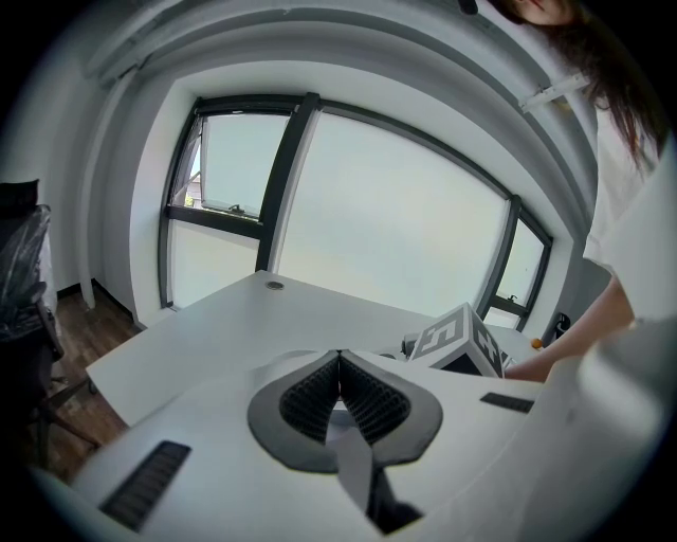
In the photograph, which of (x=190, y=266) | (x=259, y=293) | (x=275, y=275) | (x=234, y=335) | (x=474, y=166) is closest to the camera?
(x=234, y=335)

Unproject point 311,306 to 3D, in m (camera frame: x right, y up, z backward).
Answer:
(-0.083, -0.107, -0.465)

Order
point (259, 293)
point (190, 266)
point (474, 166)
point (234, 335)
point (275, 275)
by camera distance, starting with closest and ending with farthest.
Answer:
1. point (234, 335)
2. point (259, 293)
3. point (275, 275)
4. point (474, 166)
5. point (190, 266)

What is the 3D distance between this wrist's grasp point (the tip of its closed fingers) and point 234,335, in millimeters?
264

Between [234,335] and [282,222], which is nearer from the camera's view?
[234,335]

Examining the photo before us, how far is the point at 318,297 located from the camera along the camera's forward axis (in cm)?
54.2

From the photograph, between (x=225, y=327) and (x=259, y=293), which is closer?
(x=225, y=327)

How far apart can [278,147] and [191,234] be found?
0.853 metres

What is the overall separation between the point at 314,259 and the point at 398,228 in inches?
21.78

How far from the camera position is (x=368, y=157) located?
83.3 centimetres

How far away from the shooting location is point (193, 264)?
0.947m

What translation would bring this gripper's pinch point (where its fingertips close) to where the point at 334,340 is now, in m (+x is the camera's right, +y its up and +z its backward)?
(-0.018, -0.105, -0.234)

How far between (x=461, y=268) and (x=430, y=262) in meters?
0.299

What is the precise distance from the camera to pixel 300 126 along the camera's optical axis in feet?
2.306

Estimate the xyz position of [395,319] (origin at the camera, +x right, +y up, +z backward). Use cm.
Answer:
(20.1, -17.5, -54.5)

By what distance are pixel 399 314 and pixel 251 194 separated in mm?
1215

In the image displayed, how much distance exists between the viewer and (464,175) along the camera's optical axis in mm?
859

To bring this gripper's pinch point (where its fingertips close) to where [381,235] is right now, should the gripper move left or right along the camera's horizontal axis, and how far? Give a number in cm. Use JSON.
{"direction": "right", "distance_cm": 24.8}

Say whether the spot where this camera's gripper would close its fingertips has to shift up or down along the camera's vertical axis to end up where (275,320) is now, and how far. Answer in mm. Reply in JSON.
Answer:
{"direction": "down", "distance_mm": 62}

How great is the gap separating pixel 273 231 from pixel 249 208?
18.38 inches

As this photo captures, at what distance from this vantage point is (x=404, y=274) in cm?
101.1

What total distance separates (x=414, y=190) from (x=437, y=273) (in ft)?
1.923

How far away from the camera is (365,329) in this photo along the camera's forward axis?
1.399ft

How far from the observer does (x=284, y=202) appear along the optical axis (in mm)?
827

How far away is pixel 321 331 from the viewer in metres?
0.359

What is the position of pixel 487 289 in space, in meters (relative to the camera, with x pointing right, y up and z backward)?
(1.196, -0.154, -1.018)

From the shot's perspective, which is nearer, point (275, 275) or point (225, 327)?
point (225, 327)
